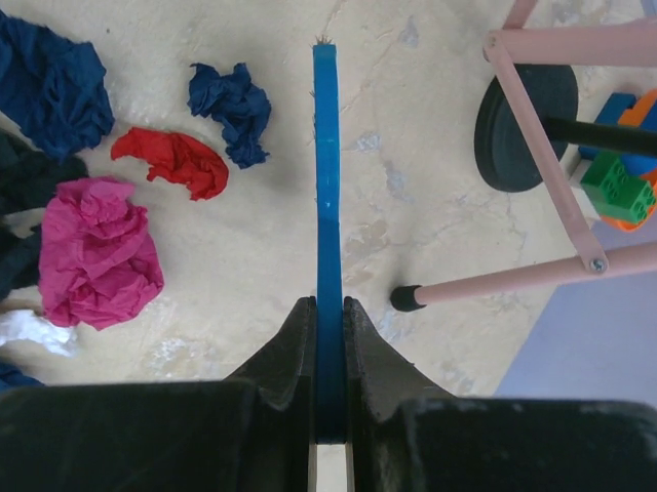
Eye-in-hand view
**Question:** Based on this photo, what's the distance between the point at [48, 167] and the point at [28, 234]?
1. 0.8 inches
2. 1.3 inches
**Answer:** 2. 1.3 inches

**Question:** Depth of the point at [467, 375] from the viewer?
1. 9.6 inches
2. 17.8 inches
**Answer:** 2. 17.8 inches

**Question:** What is the Euclidean distance between the point at [467, 375] and the point at [221, 67]?
1. 14.7 inches
2. 23.6 inches
**Answer:** 1. 14.7 inches

**Question:** Which sits in front relative to the camera, the point at [584, 353] or the point at [48, 167]?
1. the point at [584, 353]
2. the point at [48, 167]
**Answer:** 2. the point at [48, 167]

**Question:** How far does the camera sit from the point at [117, 202]?
1. 4.8 inches
2. 12.3 inches
3. 19.8 inches
4. 7.7 inches
**Answer:** 4. 7.7 inches

**Question:** Find the distance between the point at [61, 240] and the camera.
1. 7.5 inches
2. 4.9 inches
3. 11.3 inches
**Answer:** 1. 7.5 inches

